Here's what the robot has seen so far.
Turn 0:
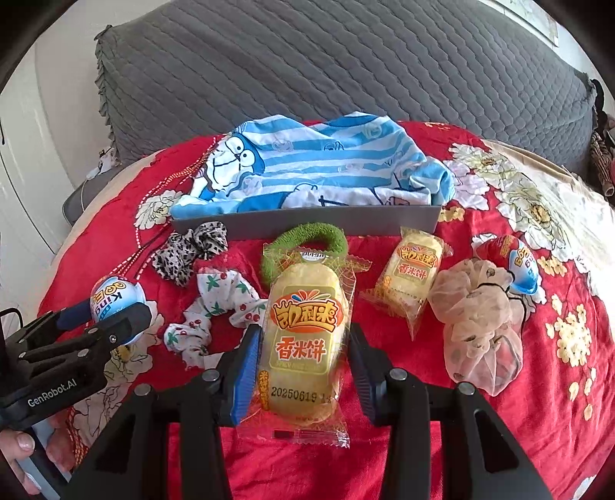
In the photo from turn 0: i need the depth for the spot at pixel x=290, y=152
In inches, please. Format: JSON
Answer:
{"answer_in": 14.2}
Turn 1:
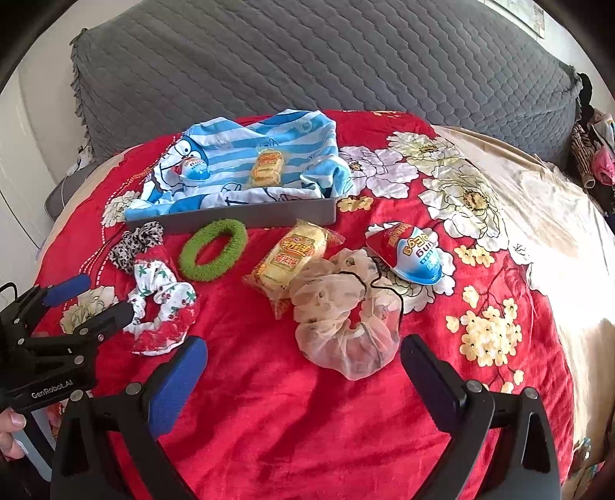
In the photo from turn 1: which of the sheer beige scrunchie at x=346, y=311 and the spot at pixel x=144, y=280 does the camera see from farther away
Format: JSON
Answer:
{"answer": "spot at pixel x=144, y=280"}
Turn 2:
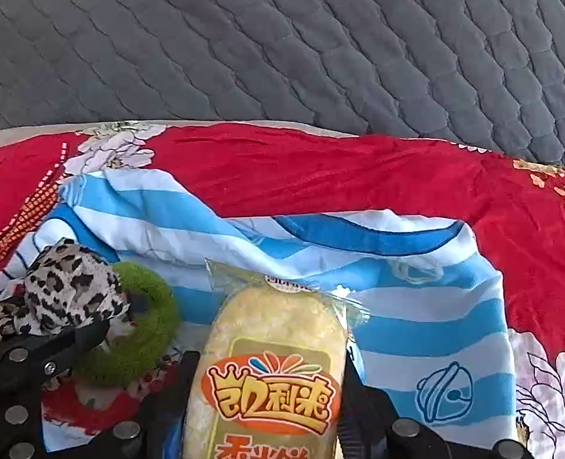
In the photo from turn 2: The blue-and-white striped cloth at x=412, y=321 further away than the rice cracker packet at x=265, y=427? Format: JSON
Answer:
{"answer": true}
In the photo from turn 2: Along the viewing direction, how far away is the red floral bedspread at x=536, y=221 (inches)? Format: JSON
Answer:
{"answer_in": 10.3}
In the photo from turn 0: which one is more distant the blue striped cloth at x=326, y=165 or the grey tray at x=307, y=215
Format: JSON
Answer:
{"answer": "blue striped cloth"}
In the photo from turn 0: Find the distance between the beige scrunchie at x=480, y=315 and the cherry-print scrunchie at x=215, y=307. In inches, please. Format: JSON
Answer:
{"answer_in": 7.3}
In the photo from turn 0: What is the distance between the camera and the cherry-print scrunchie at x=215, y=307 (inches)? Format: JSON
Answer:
{"answer_in": 6.8}
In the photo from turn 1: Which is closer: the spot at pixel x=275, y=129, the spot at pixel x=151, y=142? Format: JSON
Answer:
{"answer": "spot at pixel x=275, y=129"}
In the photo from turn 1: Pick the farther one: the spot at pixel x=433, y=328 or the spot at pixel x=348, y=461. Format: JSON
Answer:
{"answer": "spot at pixel x=433, y=328"}
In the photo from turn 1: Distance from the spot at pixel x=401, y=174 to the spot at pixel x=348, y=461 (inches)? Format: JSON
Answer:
{"answer_in": 13.4}
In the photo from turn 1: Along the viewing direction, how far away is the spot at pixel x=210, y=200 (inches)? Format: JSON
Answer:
{"answer_in": 9.8}
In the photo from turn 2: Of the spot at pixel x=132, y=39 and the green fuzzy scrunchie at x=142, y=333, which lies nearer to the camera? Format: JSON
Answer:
{"answer": "green fuzzy scrunchie at x=142, y=333"}
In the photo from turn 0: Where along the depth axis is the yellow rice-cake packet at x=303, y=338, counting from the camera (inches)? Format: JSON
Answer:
{"answer_in": 4.0}
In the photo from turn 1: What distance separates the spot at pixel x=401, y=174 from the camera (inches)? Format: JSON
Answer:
{"answer_in": 11.8}
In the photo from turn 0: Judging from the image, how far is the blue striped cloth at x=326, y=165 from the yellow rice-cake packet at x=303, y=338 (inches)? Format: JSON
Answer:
{"answer_in": 11.6}
